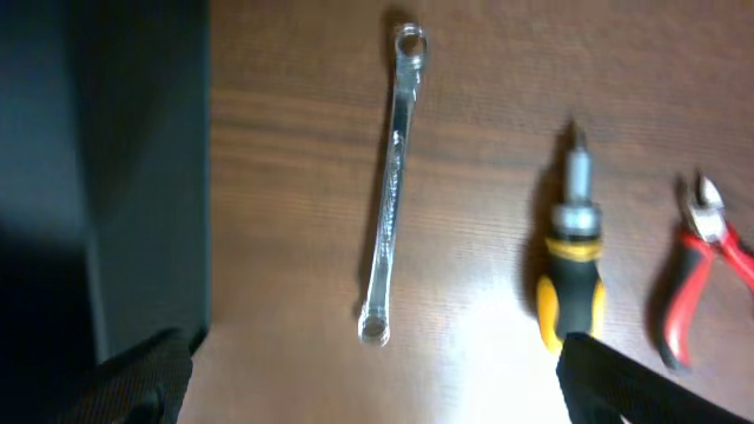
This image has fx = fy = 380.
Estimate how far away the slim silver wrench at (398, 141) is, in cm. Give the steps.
Actual size ≈ 17.5 cm
Endpoints: (373, 342), (413, 23)
Size in the image = √((413 − 373)² + (342 − 23)²) = 321 px
Distance from the camera = focal length × actual size ÷ size in the image = 380 × 17.5 ÷ 321 = 20.7 cm
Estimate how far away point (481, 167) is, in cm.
19.4
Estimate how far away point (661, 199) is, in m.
0.196
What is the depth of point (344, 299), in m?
0.221
